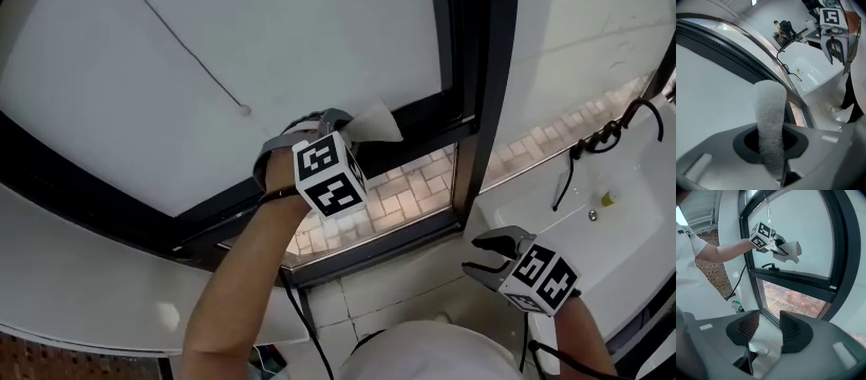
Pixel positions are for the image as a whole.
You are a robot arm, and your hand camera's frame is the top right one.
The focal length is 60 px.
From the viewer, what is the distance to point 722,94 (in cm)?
13.0

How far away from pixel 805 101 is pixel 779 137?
0.825 m

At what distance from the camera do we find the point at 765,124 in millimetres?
79

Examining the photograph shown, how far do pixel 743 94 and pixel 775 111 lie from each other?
0.521 feet

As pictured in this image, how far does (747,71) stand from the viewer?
9.13 inches

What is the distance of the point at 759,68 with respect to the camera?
0.254 metres

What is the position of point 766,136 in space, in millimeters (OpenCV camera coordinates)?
(-6, 66, 77)

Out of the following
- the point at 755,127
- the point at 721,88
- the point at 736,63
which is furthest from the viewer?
the point at 736,63

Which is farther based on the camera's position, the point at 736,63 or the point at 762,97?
the point at 736,63

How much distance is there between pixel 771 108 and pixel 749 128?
0.152 feet

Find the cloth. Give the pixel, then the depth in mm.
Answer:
(771, 123), 81 mm

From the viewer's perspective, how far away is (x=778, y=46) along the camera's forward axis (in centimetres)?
218.6

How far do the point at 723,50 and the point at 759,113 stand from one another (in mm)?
258

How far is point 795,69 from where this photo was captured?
1217mm

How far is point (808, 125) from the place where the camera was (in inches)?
29.39

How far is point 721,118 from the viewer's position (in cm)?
10.1

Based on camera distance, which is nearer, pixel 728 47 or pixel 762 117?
pixel 762 117

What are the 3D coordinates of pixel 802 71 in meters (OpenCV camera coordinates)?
(0.687, -0.501, 1.078)
